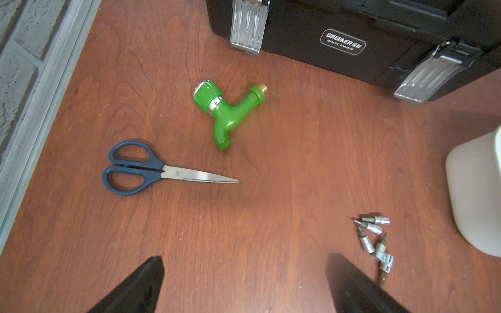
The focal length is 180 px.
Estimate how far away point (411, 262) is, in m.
0.229
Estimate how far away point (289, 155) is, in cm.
25.3
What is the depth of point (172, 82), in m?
0.267
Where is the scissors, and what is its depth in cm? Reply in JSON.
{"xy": [154, 171], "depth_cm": 22.4}
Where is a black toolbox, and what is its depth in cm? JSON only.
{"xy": [420, 43], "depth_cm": 21.3}
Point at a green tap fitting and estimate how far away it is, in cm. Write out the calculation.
Position in the image: (228, 115)
Endpoints: (199, 84), (243, 118)
Span in pixels = √((243 - 199)² + (118 - 84)²) = 56 px
Physical span ≈ 7.0 cm
Depth = focal length × physical span / span in pixels = 180 × 7.0 / 56 = 22.5 cm
